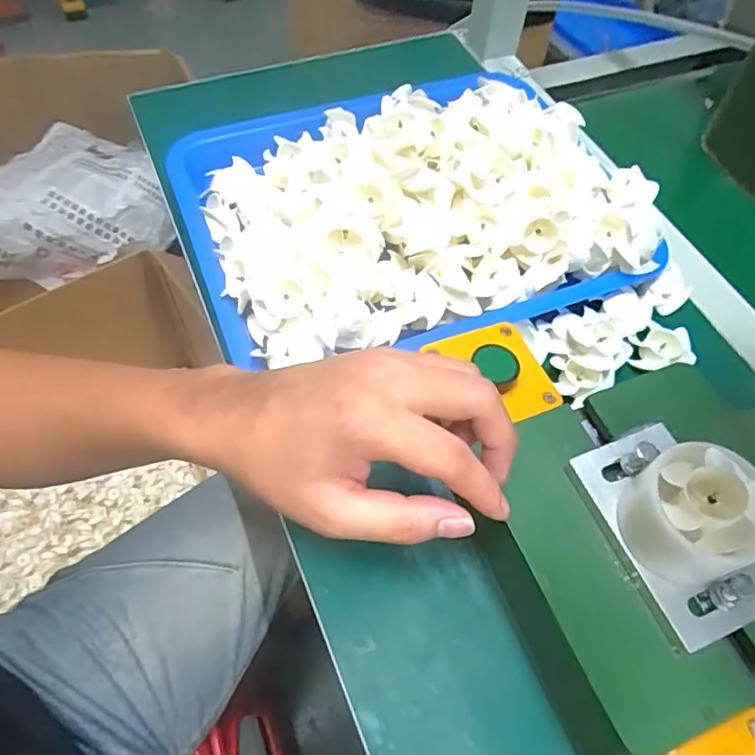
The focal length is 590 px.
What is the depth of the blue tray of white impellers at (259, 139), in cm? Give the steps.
Endpoints: (230, 362), (648, 276)
Actual size ≈ 32.1 cm
Size in the image = √((648 − 230)² + (362 − 276)²) = 427 px
Distance = focal length × actual size ÷ size in the image = 590 × 32.1 ÷ 427 = 44.4 cm
